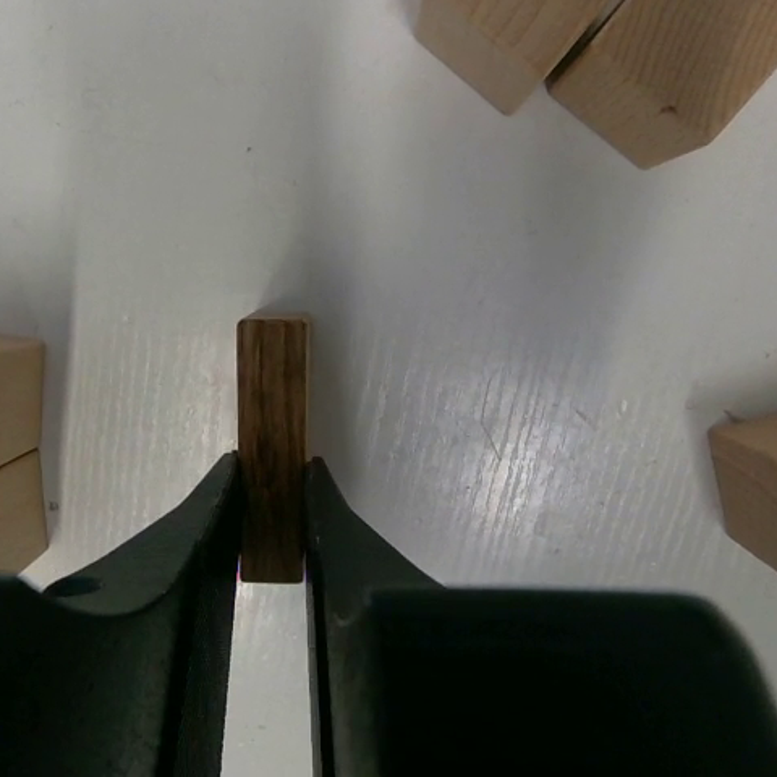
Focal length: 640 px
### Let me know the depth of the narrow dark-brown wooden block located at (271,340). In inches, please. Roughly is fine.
From where the picture was taken, the narrow dark-brown wooden block located at (271,340) is about 5 in away.

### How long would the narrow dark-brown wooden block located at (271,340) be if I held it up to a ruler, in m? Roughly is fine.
Measured end to end, the narrow dark-brown wooden block located at (271,340) is approximately 0.06 m.

